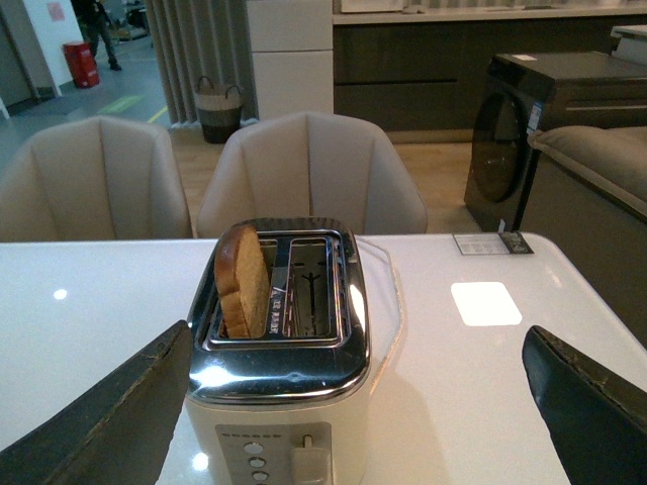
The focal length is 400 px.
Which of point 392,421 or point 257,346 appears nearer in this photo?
point 257,346

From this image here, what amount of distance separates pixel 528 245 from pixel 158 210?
2.624ft

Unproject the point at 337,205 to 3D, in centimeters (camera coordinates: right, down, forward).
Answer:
(3.0, -9.6, 93.4)

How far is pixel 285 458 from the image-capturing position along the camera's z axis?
0.981 feet

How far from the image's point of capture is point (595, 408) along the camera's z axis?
0.077m

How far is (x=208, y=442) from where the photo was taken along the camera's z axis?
0.301m

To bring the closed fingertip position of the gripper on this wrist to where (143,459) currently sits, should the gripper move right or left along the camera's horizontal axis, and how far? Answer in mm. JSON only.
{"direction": "left", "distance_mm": 43}

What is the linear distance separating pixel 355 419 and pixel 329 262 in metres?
0.153

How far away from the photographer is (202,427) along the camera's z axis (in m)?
0.293

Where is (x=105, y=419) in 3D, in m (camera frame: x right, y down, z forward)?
(-0.036, 0.029, 0.067)

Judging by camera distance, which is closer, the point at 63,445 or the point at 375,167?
the point at 63,445

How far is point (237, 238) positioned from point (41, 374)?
0.378 m

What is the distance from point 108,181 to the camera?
3.193 feet

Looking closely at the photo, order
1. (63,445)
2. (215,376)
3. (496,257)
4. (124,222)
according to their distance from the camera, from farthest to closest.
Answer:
(124,222) → (496,257) → (215,376) → (63,445)

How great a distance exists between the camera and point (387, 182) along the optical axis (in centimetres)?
87.9

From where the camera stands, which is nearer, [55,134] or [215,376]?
[215,376]

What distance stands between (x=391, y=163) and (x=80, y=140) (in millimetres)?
728

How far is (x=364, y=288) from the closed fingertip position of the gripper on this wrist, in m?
0.275

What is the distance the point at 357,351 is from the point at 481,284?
17.35 inches

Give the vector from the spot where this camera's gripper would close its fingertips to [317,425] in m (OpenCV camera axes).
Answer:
(-0.012, 0.103, 0.181)

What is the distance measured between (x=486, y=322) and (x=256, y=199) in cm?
55.4

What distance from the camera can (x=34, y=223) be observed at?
939 millimetres

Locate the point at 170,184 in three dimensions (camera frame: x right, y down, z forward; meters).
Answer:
(-0.348, -0.142, 0.909)

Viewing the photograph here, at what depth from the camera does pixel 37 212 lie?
94.7 cm

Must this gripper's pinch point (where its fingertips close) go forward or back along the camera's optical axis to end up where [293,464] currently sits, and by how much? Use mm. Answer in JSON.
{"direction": "forward", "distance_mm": 196}

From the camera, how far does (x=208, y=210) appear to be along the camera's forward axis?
846 millimetres

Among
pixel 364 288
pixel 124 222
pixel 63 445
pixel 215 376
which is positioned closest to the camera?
pixel 63 445
